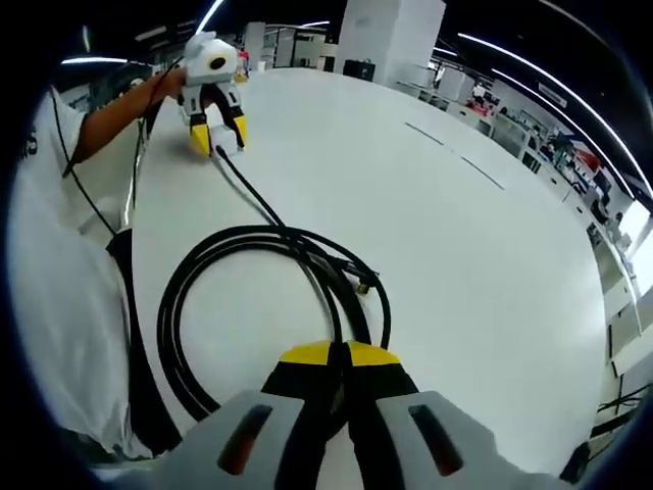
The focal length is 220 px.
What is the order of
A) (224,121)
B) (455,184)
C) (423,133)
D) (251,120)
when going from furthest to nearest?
(423,133) > (251,120) > (455,184) > (224,121)

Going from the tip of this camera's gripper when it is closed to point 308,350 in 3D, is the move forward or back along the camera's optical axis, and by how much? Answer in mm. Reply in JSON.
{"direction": "back", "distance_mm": 33}

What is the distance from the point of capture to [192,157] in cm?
24.3

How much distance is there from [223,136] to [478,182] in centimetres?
42.3

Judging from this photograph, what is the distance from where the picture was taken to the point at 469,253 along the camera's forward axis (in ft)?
0.659

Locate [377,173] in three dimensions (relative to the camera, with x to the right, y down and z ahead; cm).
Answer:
(5.0, -9.9, 26.8)

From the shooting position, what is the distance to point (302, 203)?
206mm

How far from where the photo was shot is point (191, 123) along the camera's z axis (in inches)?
7.73

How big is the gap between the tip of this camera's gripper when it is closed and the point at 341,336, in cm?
1.0

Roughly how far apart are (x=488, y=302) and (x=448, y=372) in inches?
3.32

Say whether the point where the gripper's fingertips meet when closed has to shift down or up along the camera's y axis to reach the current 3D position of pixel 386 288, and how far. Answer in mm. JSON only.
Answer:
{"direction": "up", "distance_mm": 25}

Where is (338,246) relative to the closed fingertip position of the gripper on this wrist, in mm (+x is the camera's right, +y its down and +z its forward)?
(-12, -57, 35)

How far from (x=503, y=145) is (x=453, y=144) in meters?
1.696

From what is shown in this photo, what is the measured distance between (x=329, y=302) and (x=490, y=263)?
0.184 meters

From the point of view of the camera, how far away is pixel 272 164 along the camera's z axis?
0.246 m

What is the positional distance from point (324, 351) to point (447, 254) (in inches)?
6.17

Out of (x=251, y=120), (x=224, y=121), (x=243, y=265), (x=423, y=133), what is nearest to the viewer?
(x=243, y=265)

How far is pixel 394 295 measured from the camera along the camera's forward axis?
0.517 ft

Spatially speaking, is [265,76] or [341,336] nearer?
[341,336]

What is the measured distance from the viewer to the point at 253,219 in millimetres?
183

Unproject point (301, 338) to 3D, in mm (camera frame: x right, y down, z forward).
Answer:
(-24, 57, 127)

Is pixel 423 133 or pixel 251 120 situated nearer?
pixel 251 120

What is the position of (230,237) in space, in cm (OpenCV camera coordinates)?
(-9.0, -0.9, 16.2)

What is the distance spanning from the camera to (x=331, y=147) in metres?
0.297

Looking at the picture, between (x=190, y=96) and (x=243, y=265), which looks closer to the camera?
(x=243, y=265)

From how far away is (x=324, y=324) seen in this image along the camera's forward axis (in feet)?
0.446

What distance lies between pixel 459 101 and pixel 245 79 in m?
2.289
